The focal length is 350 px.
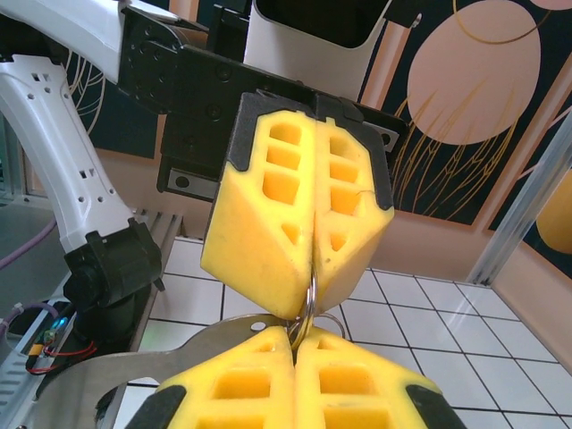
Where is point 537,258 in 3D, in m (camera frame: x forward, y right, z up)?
(0.749, 0.540, -0.087)

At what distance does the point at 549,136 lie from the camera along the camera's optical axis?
71.3cm

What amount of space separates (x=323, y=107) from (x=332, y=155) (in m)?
0.03

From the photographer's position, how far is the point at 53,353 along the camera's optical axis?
388 millimetres

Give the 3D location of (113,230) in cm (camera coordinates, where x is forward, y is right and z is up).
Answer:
(37.1, -18.1, -1.3)

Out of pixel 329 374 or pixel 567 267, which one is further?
pixel 567 267

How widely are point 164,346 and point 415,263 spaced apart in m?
0.60

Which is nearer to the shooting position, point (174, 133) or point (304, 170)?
point (304, 170)

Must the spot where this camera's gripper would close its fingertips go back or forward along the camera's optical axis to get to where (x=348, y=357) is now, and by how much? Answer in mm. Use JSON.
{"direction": "back", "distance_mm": 20}

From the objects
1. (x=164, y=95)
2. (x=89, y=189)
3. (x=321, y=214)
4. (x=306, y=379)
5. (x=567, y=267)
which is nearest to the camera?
(x=306, y=379)

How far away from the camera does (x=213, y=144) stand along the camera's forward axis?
14.4cm

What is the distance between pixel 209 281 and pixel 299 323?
514 mm

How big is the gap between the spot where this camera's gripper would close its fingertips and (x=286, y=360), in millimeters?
21

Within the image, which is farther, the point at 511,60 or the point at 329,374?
the point at 511,60

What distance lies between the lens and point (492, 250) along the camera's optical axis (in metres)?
0.83

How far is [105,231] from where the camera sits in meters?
0.36

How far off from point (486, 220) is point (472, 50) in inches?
14.73

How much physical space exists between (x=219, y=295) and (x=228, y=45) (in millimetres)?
414

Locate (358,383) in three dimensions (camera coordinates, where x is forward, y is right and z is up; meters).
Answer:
(0.071, 0.015, -0.034)

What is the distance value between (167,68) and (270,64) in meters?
0.10

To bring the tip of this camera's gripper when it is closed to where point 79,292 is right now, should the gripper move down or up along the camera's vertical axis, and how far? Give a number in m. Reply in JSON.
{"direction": "down", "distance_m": 0.042}

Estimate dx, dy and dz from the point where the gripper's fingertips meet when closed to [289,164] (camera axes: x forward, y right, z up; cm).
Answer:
(1.3, -0.1, 5.1)

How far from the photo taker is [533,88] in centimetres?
66.6

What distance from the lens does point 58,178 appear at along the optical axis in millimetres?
347

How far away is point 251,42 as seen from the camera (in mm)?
139

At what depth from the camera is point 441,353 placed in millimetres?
564

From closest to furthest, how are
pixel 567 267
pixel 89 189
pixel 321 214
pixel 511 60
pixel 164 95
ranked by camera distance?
pixel 321 214 < pixel 164 95 < pixel 89 189 < pixel 511 60 < pixel 567 267
